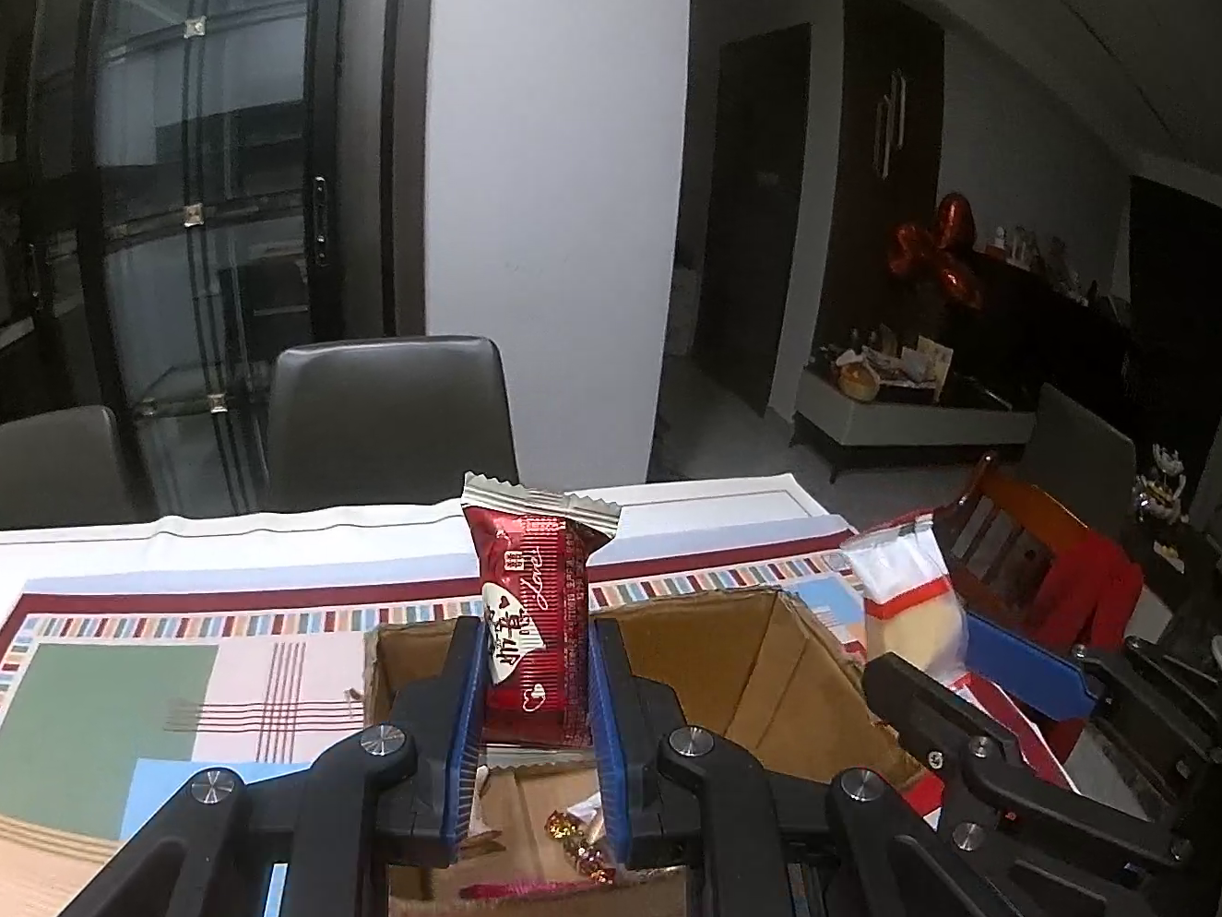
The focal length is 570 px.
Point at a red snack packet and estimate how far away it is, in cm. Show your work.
Location: (539, 612)
Edge pixels: (506, 745), (543, 491)
Size in the image = √((543 − 506)² + (745 − 491)²) = 257 px
Actual size ≈ 5.5 cm
Distance = focal length × actual size / size in the image = 570 × 5.5 / 257 = 12.2 cm
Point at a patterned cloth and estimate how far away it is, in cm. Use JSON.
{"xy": [110, 695], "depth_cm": 36.0}
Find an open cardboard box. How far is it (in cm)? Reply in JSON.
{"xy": [774, 676], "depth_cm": 31.3}
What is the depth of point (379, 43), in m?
0.966
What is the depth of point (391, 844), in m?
0.064
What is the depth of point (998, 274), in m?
2.033
